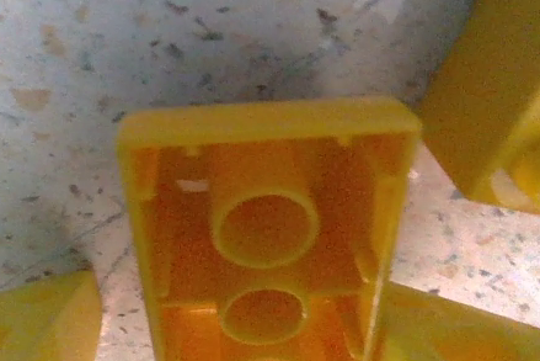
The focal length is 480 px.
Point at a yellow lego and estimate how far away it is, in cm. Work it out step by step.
Location: (244, 271)
Opposite edges: (140, 269), (390, 255)
Apparent size = sqrt((390 - 140)^2 + (269 - 255)^2) = 250 px
Physical size: about 3.1 cm
Distance from the camera = focal length * physical size / apparent size = 480 * 3.1 / 250 = 6.0 cm
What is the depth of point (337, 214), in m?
0.07
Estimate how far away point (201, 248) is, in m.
0.07
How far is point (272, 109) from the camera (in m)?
0.06
